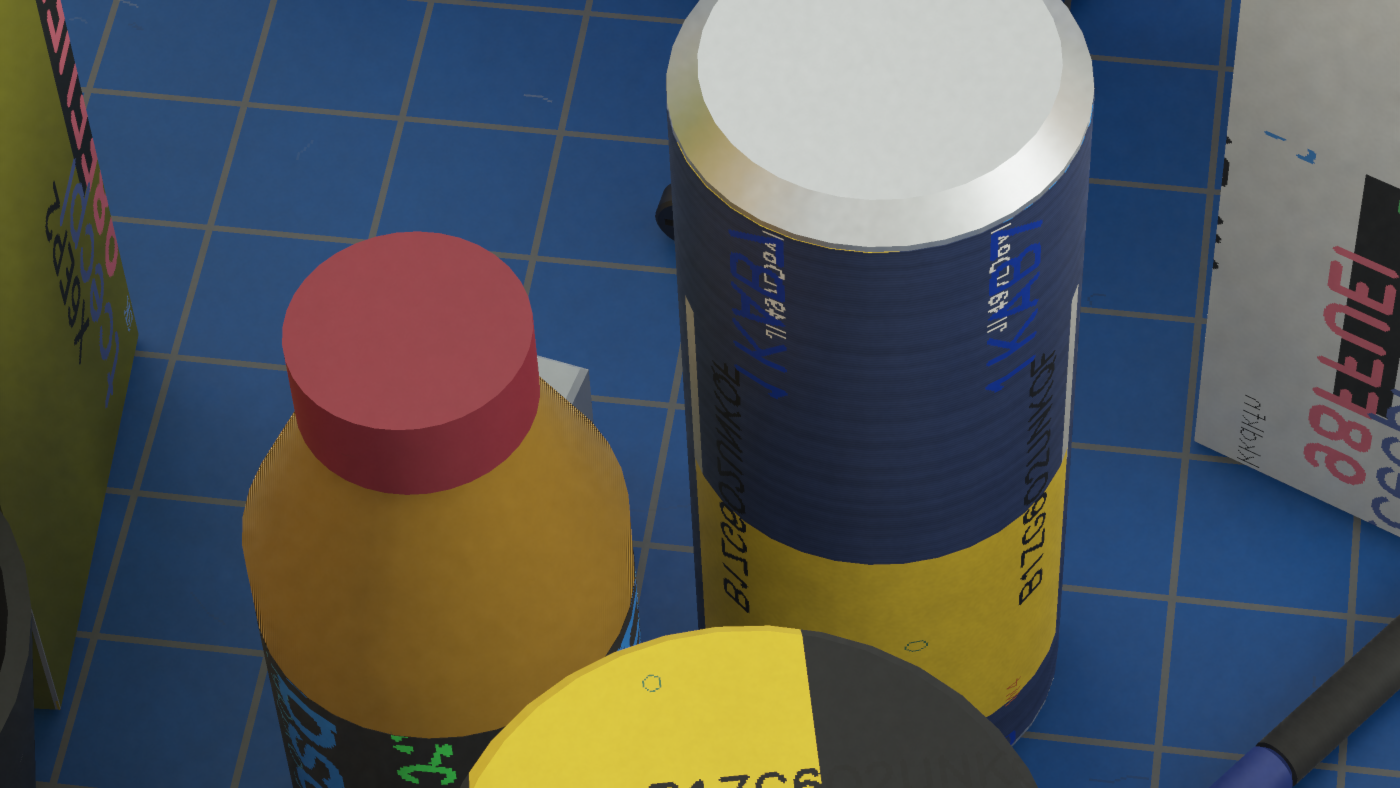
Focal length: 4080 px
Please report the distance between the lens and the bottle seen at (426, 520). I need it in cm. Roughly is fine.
Around 49 cm.

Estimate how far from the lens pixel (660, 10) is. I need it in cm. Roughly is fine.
Around 69 cm.

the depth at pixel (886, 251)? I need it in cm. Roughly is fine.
Around 49 cm.

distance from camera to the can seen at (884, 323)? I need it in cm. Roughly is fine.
Around 50 cm.

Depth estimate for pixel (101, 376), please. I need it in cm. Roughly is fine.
Around 63 cm.

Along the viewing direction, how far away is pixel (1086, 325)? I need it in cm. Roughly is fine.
Around 65 cm.

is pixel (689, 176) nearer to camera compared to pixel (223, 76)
Yes.

